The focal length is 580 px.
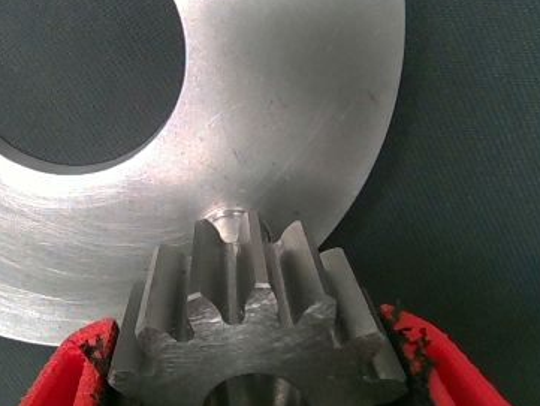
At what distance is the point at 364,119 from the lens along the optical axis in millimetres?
121

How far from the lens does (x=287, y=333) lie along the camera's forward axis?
0.077 m

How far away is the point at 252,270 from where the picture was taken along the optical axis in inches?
3.11

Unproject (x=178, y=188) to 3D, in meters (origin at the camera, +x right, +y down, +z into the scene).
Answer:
(-0.020, -0.003, 0.122)

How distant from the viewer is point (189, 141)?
0.119 m

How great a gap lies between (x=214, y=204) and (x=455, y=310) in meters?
0.068

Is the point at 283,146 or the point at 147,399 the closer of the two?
the point at 147,399

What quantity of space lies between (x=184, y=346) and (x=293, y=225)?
32 mm

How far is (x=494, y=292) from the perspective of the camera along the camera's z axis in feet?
0.487

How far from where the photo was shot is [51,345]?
13.2 centimetres

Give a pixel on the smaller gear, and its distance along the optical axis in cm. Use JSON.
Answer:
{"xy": [252, 402], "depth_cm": 8.6}

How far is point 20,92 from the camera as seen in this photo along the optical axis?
4.60 inches

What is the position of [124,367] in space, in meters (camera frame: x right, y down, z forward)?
(-0.020, 0.022, 0.076)

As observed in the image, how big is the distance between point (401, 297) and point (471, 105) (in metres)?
0.048

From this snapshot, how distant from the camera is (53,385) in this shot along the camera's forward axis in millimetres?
74

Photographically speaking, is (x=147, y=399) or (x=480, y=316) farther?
(x=480, y=316)

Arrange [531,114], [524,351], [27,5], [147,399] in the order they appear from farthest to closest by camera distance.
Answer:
[524,351] > [531,114] > [27,5] > [147,399]

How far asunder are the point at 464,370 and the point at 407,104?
67 mm
